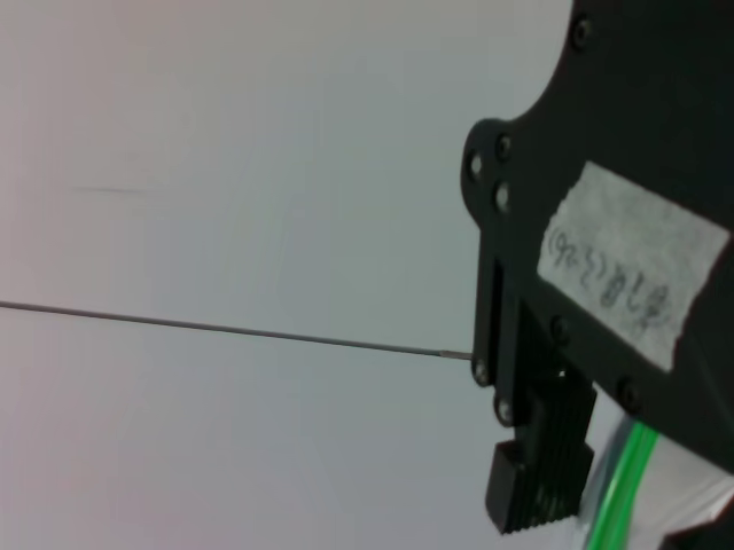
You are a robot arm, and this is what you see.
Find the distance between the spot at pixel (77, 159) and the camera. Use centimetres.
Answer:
About 46.0 cm from the camera.
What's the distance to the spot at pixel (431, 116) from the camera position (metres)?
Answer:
Estimated at 0.472 m.
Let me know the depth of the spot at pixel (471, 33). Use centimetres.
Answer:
I'd say 48.7 cm.
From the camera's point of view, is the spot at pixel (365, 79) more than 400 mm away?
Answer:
Yes.
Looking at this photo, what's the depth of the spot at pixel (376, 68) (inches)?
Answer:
That's 18.8 in.
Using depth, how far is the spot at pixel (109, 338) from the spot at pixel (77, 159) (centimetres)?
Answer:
They're about 12.0 cm apart.
